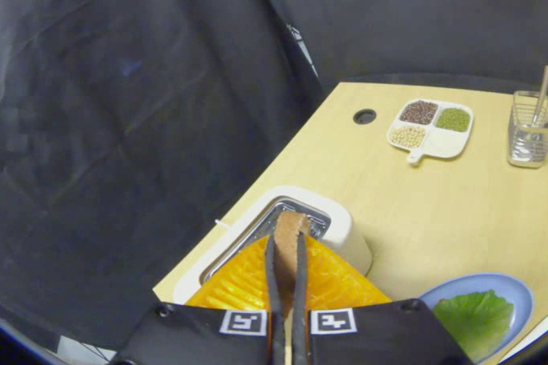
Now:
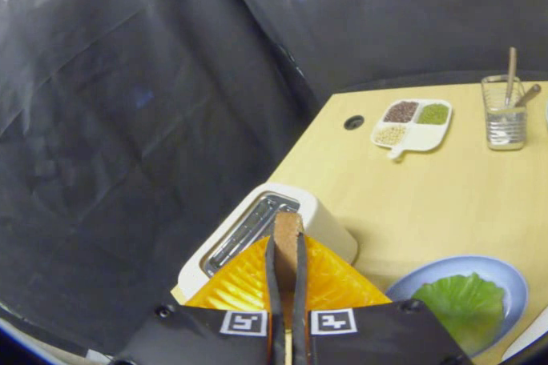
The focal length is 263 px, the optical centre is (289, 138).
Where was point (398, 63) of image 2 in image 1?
[415, 59]
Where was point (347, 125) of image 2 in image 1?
[356, 118]
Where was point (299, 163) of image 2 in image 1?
[302, 156]
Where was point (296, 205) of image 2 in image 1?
[323, 217]
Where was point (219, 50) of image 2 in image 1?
[223, 23]
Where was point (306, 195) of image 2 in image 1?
[339, 208]
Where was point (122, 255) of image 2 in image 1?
[98, 241]
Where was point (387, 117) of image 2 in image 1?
[403, 116]
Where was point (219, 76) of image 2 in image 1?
[219, 51]
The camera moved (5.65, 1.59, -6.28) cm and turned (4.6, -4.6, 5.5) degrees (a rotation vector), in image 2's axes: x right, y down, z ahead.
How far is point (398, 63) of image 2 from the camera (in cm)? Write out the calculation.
Match in image 1: (415, 59)
Lens distortion: too large to triangulate
Depth ≈ 67.7 cm
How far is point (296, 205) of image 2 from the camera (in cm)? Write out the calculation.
Match in image 1: (323, 217)
Lens distortion: too large to triangulate
Depth ≈ 29.4 cm
